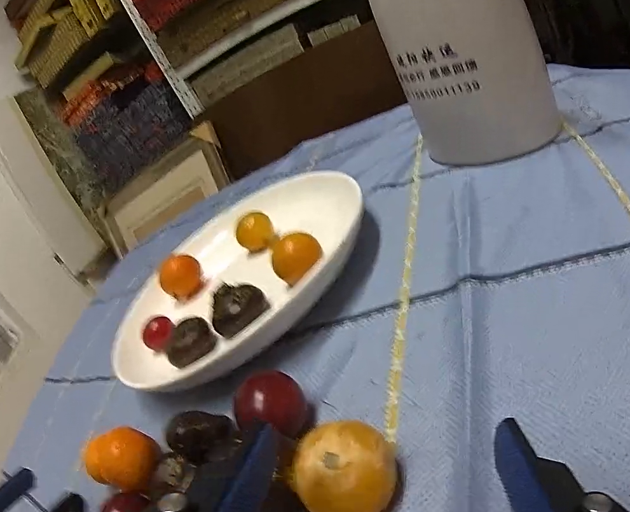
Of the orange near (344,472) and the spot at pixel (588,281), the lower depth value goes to the orange near (344,472).
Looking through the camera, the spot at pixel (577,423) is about 4.6 inches away.
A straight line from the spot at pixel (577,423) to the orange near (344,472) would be 3.7 inches long.
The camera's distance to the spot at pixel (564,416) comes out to 4.8 inches.
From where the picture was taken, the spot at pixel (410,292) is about 9.1 inches away.
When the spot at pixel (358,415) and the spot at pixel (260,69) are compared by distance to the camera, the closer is the spot at pixel (358,415).
